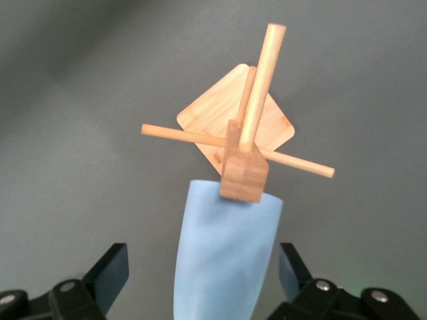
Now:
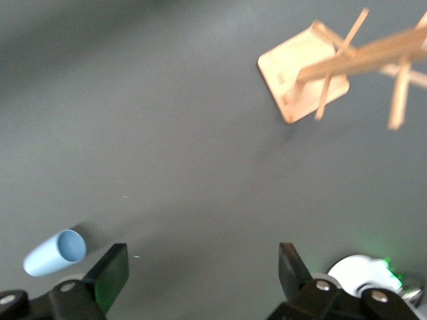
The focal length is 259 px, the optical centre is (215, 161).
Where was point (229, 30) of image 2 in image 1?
[141, 90]
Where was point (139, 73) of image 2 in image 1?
[59, 152]
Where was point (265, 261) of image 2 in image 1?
out of view
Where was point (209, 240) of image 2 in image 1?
[168, 311]
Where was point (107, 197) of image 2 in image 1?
[56, 276]
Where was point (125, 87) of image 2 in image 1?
[49, 168]
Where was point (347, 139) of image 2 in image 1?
[307, 188]
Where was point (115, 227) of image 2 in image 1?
hidden
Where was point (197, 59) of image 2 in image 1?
[113, 127]
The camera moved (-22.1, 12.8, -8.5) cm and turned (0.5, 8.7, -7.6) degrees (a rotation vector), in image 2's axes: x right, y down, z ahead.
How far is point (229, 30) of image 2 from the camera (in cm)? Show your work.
Same point in image 1: (141, 90)
Lens distortion: small
With the camera's turn undone = (141, 90) rotated by (-0.5, -8.7, 7.6) degrees = (107, 76)
Parallax in x = 107 - 229 = -122 px
Pixels from centre = 107 - 215 = -108 px
Depth = (focal length · move right - pixels from centre · move ahead) / parallax = (259 · (-22.1) - (-108) · (-8.5)) / (-122) = (-5723.9 - 918) / (-122) = -6641.9 / (-122) = 54.4 cm
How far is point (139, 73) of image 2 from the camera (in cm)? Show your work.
Same point in image 1: (59, 152)
Lens distortion: small
With the camera's turn undone = (59, 152) rotated by (-0.5, -8.7, 7.6) degrees = (3, 128)
Parallax in x = 3 - 139 = -136 px
Pixels from centre = 3 - 215 = -212 px
Depth = (focal length · move right - pixels from centre · move ahead) / parallax = (259 · (-22.1) - (-212) · (-8.5)) / (-136) = (-5723.9 - 1802) / (-136) = -7525.9 / (-136) = 55.3 cm
